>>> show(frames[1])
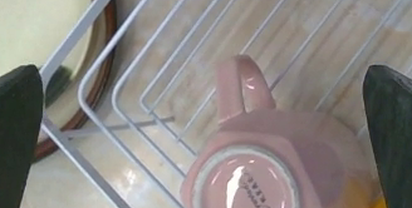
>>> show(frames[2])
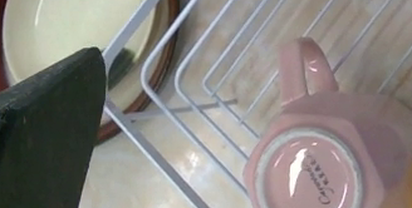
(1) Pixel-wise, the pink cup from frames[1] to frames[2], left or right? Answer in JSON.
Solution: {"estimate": "right"}
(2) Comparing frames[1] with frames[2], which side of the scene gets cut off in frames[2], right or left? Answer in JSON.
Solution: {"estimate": "right"}
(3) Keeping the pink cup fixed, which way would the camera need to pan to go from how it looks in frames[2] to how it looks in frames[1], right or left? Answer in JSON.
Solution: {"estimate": "right"}
